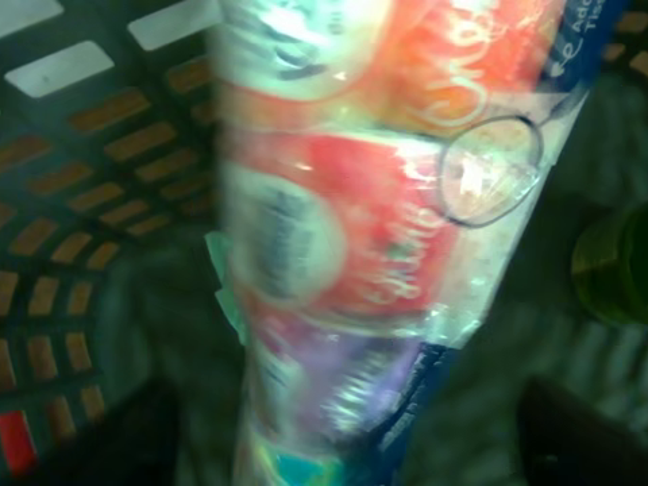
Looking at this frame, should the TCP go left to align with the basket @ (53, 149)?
Yes.

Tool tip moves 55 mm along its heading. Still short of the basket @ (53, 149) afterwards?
Yes.

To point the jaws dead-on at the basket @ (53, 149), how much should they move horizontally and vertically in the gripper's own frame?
108 mm to the left, then 35 mm up.

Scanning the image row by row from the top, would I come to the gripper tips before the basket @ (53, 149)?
No.

